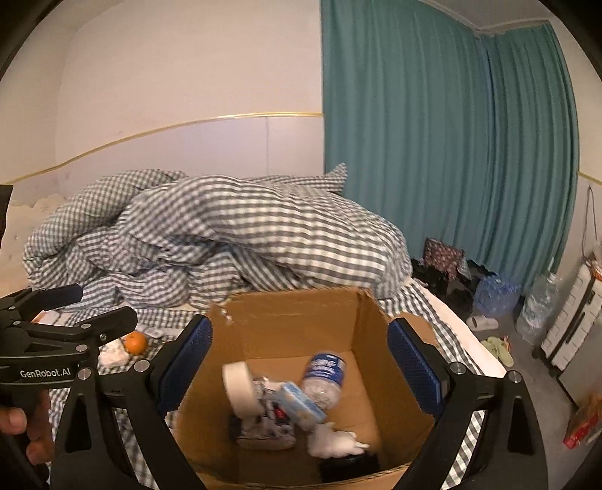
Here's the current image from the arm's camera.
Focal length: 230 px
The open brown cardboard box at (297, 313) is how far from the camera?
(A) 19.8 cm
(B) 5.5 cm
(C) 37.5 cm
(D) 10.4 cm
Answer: C
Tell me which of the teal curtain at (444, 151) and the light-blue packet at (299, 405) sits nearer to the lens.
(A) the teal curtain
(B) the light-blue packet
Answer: B
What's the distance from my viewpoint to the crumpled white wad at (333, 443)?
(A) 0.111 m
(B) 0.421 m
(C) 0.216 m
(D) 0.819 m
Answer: C
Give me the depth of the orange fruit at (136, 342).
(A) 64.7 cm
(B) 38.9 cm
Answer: B
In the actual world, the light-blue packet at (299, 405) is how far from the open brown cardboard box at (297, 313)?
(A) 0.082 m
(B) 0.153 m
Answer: B
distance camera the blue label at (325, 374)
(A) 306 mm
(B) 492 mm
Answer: A
